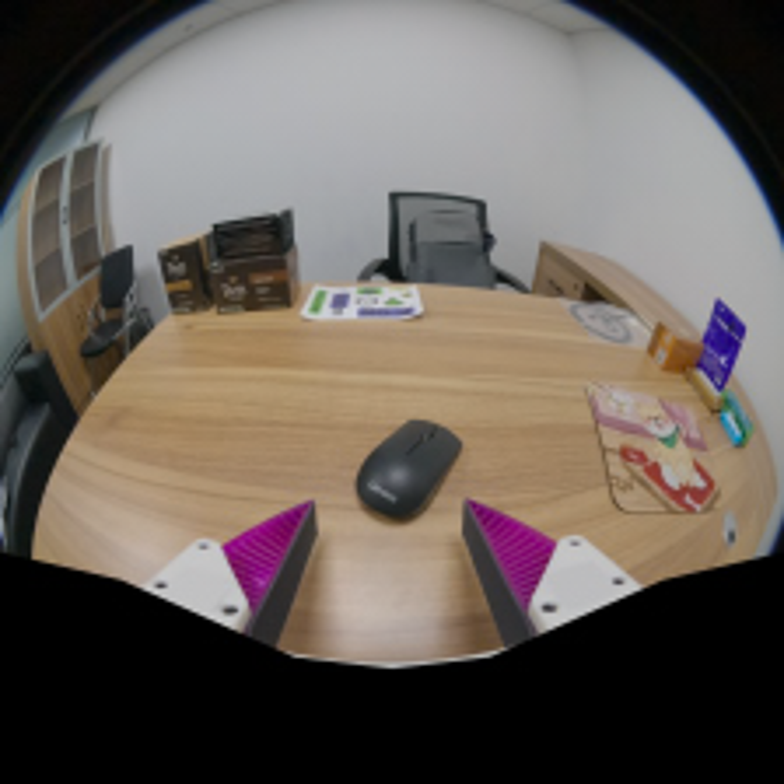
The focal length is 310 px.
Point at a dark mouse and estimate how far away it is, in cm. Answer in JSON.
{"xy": [404, 470], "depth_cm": 22.7}
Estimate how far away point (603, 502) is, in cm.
22.9
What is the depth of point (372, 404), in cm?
32.6
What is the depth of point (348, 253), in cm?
158.0
